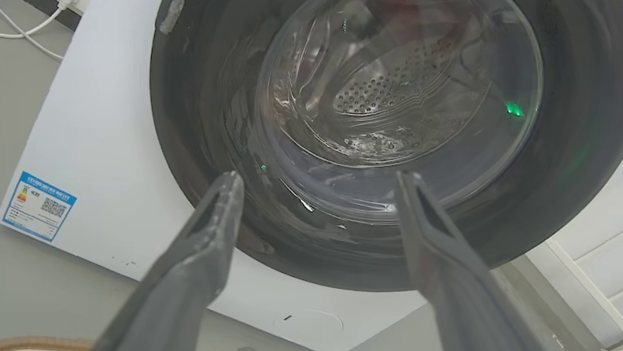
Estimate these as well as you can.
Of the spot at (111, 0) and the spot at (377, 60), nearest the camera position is the spot at (111, 0).
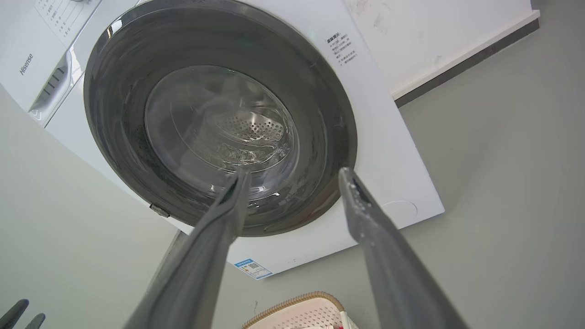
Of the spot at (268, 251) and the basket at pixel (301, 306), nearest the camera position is the basket at pixel (301, 306).
